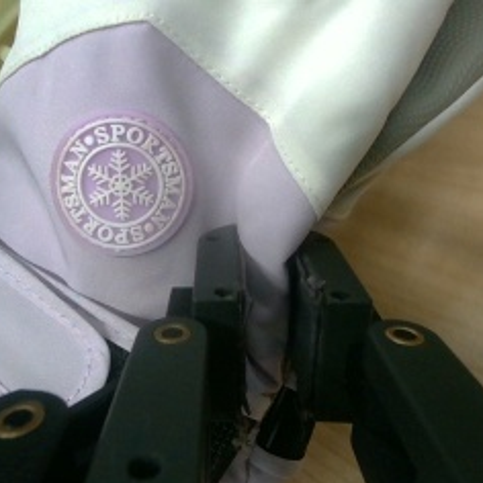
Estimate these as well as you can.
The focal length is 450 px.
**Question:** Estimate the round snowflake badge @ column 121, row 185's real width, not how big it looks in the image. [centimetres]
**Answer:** 2.8

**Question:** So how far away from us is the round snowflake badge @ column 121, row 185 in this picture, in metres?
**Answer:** 0.093

